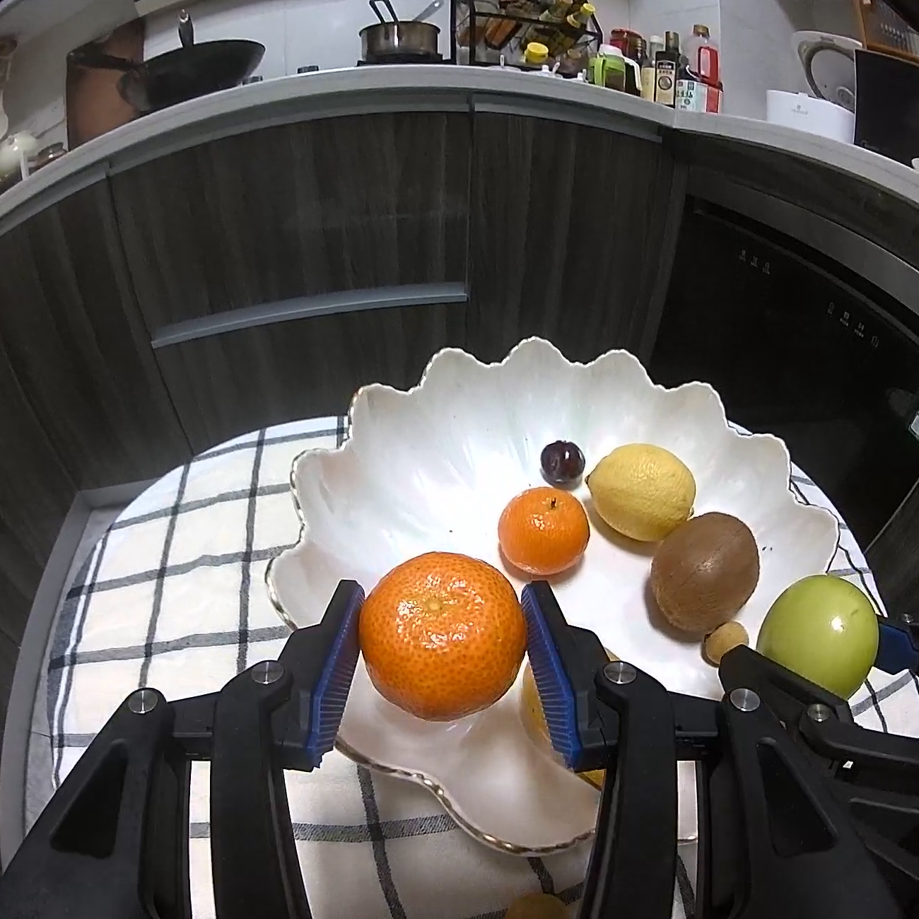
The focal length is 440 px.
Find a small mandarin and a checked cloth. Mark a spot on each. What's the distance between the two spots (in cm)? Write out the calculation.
Small mandarin: at (543, 527), depth: about 20.8 cm
Checked cloth: at (165, 600), depth: about 21.5 cm
Difference across the image: about 22.0 cm
Depth difference = 21.5 - 20.8 = 0.7 cm
Straight-line distance = sqrt(difference across the image^2 + depth difference^2) = sqrt(22.0^2 + 0.7^2) = 22.0 cm
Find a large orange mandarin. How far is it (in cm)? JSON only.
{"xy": [443, 636], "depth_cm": 9.6}
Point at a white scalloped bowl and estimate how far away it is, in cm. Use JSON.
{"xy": [448, 425], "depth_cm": 27.0}
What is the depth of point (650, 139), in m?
0.529
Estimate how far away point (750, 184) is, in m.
0.425
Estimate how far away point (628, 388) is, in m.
0.275
